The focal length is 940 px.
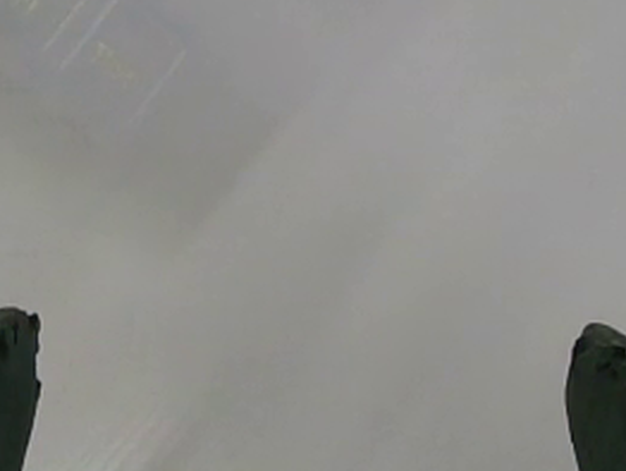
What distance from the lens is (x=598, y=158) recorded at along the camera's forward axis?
410mm

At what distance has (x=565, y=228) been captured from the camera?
398mm

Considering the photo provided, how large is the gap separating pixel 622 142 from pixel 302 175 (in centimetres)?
14.4

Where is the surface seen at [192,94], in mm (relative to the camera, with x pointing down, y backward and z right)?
(-60, -398, -51)

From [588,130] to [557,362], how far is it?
4.17 inches

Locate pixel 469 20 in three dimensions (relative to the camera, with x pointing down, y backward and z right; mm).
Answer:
(-98, -424, 71)

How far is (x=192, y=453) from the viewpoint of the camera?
355 millimetres

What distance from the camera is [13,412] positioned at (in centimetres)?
14.1

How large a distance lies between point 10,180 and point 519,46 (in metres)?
0.23

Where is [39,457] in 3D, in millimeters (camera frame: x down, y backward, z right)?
(83, -349, -102)

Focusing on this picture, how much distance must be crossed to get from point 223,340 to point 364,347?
56mm

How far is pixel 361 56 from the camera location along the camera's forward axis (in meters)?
0.41

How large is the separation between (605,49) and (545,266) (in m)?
0.11

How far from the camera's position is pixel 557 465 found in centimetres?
36.8

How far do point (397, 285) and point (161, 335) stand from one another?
97 millimetres

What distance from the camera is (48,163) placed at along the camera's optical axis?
382 millimetres

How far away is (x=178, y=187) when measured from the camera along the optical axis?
385mm

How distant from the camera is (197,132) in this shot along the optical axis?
1.290 ft
